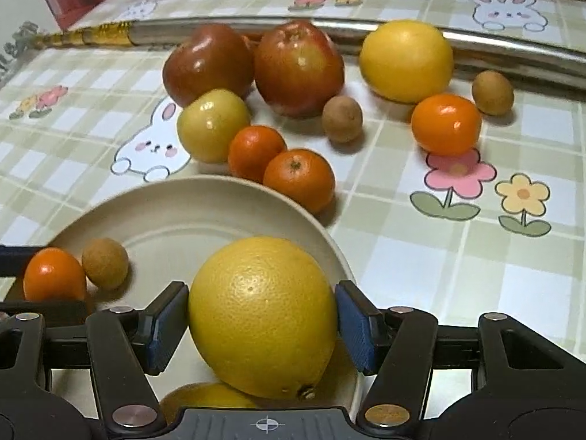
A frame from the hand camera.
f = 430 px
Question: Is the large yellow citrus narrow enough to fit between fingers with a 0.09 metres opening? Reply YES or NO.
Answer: YES

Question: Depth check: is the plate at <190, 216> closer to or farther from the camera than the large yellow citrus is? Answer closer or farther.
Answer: farther

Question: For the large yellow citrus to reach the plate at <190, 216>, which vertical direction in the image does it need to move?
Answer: up

